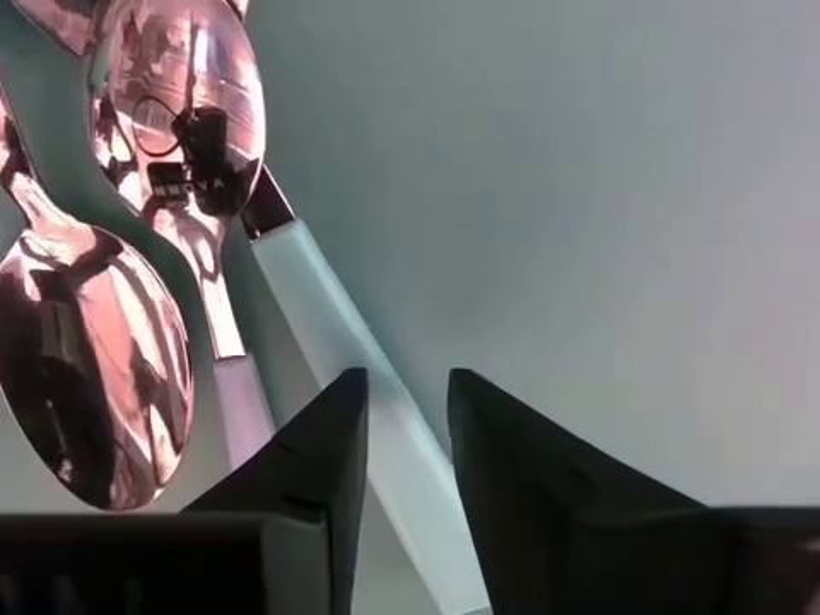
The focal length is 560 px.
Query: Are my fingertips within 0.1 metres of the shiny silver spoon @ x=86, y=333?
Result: Yes.
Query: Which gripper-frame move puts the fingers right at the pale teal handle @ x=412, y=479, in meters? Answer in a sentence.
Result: Move the gripper 0.000 metres to the left, 0.023 metres down and 0.005 metres forward.
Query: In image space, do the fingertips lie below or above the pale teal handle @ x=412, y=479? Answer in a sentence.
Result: In the image, the fingertips are above the pale teal handle @ x=412, y=479.
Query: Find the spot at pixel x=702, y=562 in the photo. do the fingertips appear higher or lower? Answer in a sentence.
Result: The fingertips are higher in the photo.
